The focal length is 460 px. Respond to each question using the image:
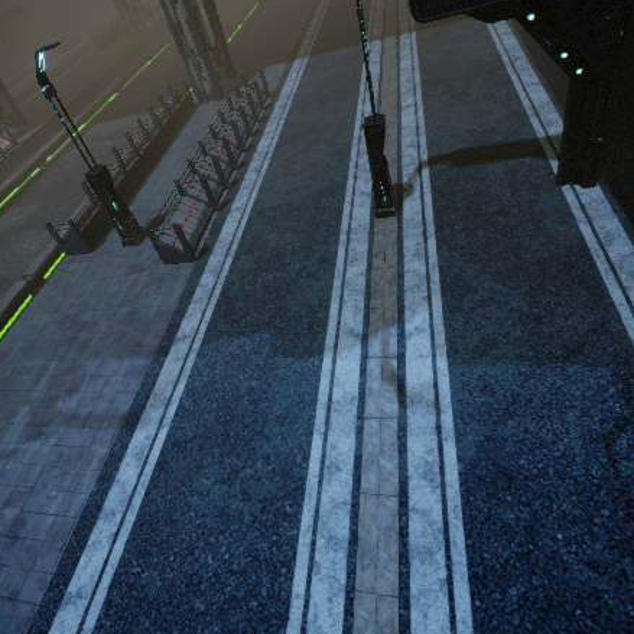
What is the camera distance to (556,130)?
12732mm

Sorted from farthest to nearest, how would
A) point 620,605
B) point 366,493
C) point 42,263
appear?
point 42,263, point 366,493, point 620,605

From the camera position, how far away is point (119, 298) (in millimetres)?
11807

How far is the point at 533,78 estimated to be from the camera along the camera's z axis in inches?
591

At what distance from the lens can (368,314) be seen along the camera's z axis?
9699 mm

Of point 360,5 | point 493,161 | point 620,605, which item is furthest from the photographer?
point 493,161

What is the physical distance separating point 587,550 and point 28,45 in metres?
55.2

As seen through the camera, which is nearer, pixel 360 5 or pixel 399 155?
pixel 360 5

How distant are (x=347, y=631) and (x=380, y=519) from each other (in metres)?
1.40

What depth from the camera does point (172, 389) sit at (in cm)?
936

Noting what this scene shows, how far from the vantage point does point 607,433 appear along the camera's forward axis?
23.8ft

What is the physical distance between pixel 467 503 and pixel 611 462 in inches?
79.1

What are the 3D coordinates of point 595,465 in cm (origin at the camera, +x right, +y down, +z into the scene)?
(374, 197, 701)

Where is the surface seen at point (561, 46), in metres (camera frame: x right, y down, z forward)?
(4.60, -5.18, 8.93)

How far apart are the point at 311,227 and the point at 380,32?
15463mm

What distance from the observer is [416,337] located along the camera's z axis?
9.05 meters

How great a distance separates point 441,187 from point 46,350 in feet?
35.6

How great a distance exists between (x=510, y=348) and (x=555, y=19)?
19.7 feet

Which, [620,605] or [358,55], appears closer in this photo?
[620,605]

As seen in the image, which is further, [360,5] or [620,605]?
[360,5]

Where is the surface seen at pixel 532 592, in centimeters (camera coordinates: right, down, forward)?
(250, 324, 619)

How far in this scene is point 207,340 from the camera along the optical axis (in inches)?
398

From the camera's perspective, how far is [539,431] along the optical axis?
294 inches
